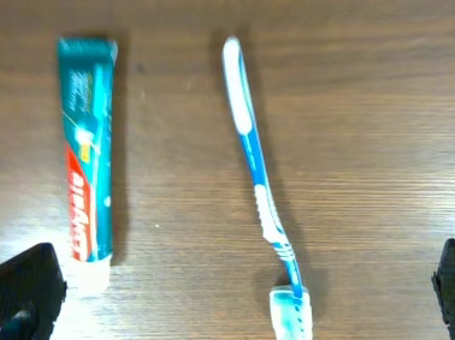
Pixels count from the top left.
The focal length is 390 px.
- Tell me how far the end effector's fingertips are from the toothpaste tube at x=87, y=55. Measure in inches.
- 6.0 in.
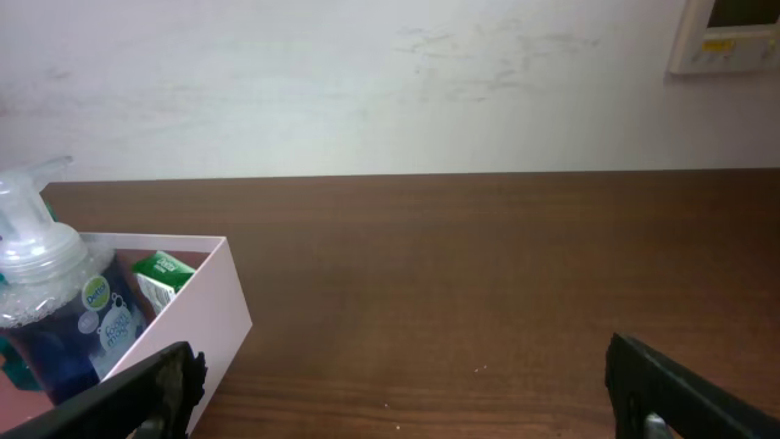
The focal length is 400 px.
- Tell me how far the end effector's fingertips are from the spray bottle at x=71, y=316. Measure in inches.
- 9.9 in.
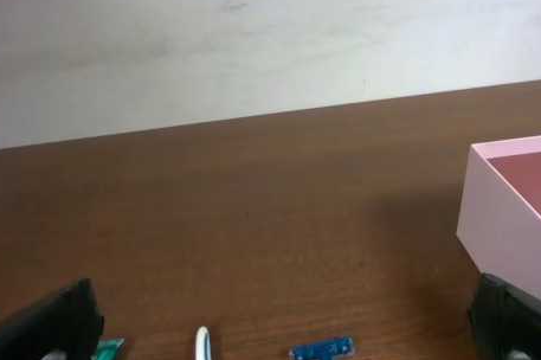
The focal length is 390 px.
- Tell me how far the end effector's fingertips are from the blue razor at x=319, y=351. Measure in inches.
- 7.2 in.
